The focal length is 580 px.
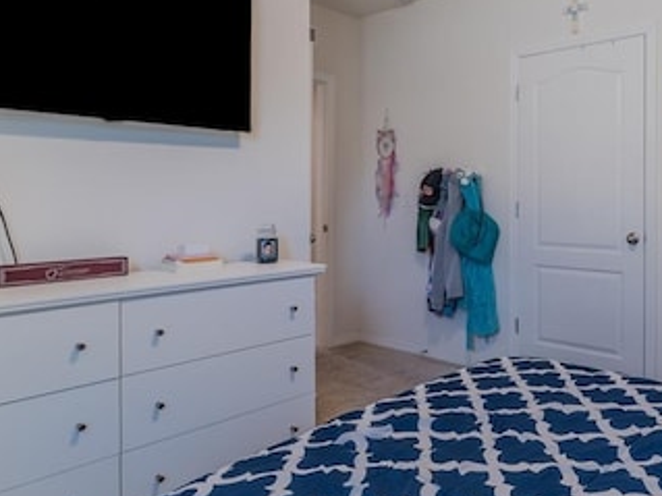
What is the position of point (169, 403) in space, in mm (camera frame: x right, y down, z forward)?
(-540, 545, 2296)

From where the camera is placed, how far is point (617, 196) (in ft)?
10.0

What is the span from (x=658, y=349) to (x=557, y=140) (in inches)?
53.8

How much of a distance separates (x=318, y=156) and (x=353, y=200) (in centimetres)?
45

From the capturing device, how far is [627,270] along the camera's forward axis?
9.99 ft

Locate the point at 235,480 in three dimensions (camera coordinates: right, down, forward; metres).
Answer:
(-0.18, 0.47, 1.30)

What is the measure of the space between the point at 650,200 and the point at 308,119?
1943mm

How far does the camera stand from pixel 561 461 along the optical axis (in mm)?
1274

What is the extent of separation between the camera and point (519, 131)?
3.53 m

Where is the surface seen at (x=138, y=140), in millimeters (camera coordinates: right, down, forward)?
(-776, -468, 2649)

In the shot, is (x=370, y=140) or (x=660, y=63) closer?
(x=660, y=63)

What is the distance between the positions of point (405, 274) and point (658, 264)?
1909mm

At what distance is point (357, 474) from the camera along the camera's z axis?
1.30m

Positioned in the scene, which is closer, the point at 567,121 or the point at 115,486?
the point at 115,486

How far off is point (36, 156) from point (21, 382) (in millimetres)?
854

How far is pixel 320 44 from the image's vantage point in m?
4.43

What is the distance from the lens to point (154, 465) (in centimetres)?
228

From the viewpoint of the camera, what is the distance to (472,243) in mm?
3751

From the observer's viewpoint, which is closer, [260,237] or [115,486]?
[115,486]

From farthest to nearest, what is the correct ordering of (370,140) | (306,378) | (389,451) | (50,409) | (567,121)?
1. (370,140)
2. (567,121)
3. (306,378)
4. (50,409)
5. (389,451)

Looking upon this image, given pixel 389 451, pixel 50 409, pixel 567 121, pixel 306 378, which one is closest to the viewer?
pixel 389 451

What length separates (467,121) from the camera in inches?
151

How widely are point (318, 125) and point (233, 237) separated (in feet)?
6.10
